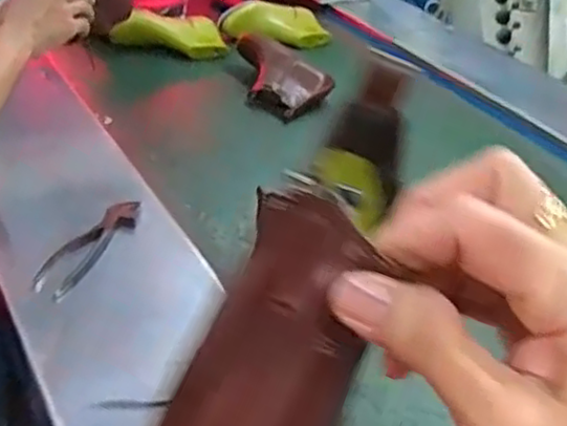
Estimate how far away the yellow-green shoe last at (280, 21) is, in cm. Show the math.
Opposite edges: (218, 19), (331, 35)
True size ≈ 25.5 cm
Apparent size = √((331 − 218)² + (35 − 19)²) = 114 px
Focal length ≈ 730 px
Distance from the camera = focal length × true size / apparent size = 730 × 25.5 / 114 = 163.3 cm
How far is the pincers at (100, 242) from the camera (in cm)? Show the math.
Opposite edges: (37, 292), (131, 201)
True size ≈ 16.2 cm
Apparent size = √((131 − 37)² + (292 − 201)²) = 131 px
Distance from the camera = focal length × true size / apparent size = 730 × 16.2 / 131 = 90.3 cm
